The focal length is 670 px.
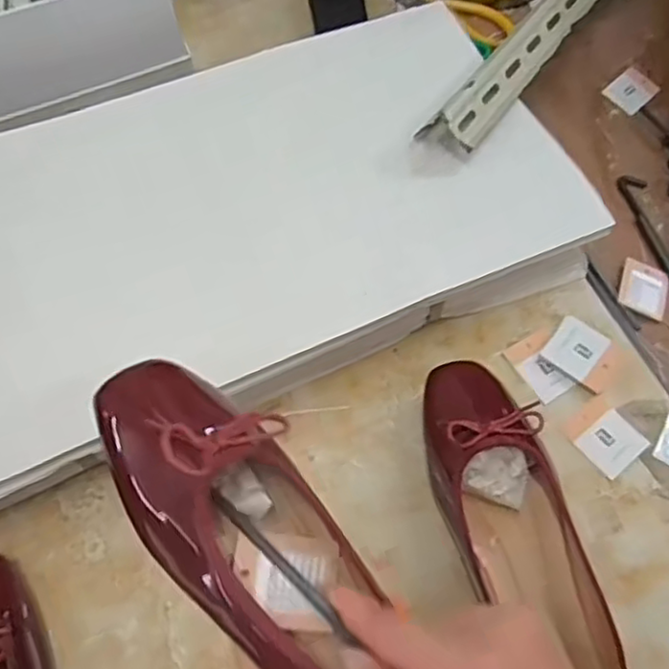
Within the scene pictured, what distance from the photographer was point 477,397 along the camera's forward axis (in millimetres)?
466

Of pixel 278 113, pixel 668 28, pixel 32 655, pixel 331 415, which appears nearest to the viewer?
pixel 32 655

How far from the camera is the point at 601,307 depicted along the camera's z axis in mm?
523

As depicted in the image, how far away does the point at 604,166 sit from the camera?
1.992ft

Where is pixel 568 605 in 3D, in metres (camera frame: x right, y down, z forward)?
(0.147, 0.170, 0.407)

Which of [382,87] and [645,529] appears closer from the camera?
[645,529]

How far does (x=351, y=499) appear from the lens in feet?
1.508

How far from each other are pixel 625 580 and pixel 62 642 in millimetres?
367

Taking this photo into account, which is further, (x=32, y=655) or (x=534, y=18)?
(x=534, y=18)

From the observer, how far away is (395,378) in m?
0.498

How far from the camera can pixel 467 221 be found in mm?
498

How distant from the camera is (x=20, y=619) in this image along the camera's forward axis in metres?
0.414

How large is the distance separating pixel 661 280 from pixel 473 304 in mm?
169

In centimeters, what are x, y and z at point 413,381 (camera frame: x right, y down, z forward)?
(6.0, 3.5, 49.4)

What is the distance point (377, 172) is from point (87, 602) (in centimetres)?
36.4

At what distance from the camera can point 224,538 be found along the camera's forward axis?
1.061ft

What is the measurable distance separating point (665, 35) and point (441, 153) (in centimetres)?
33.6

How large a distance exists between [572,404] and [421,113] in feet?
0.807

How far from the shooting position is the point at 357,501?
1.507 feet

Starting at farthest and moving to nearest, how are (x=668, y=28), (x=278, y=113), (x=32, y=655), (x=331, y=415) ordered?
(x=668, y=28) → (x=278, y=113) → (x=331, y=415) → (x=32, y=655)

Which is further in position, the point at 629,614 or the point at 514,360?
the point at 514,360

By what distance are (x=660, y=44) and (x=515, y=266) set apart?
350 mm

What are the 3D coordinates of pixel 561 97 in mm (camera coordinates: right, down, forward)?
(221, -230, 647)
